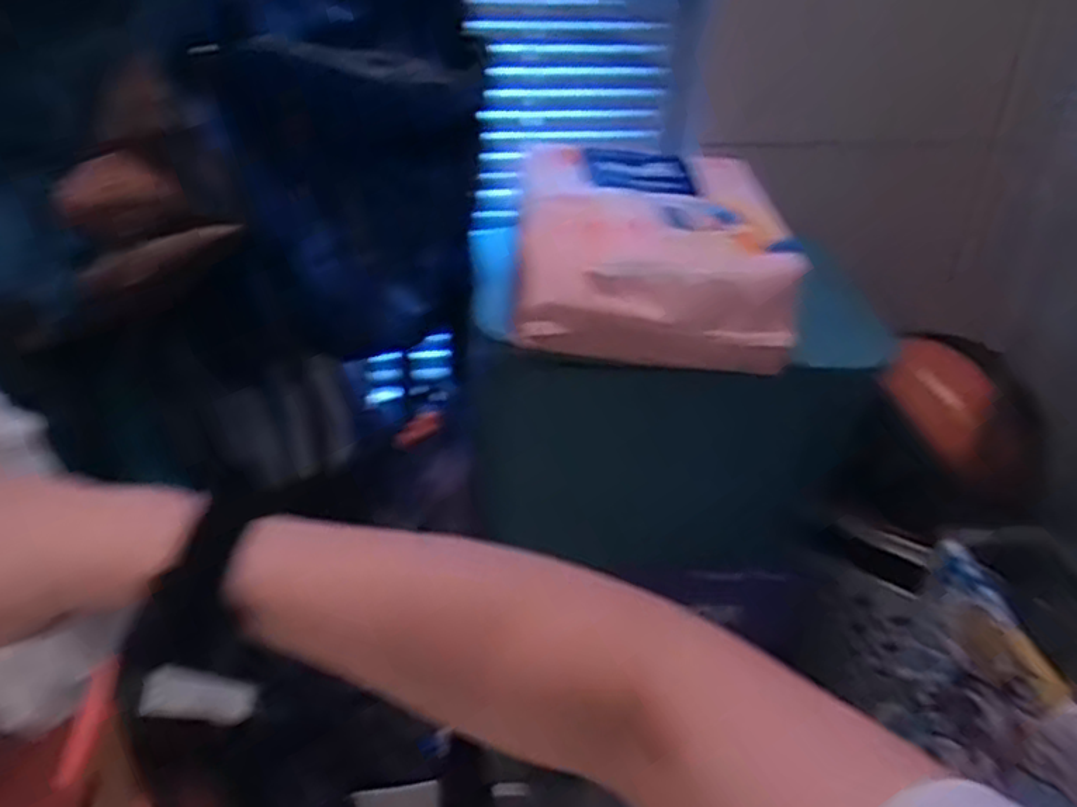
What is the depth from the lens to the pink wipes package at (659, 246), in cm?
73.2
